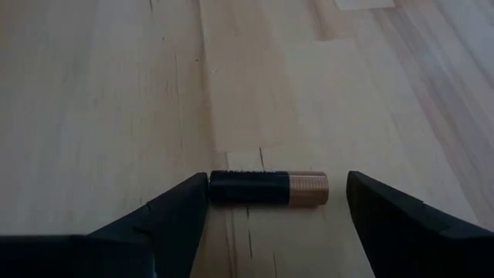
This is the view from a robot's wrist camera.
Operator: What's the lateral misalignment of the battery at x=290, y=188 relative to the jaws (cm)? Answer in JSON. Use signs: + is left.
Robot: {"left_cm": -0.7}
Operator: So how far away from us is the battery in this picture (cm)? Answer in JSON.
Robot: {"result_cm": 10.4}
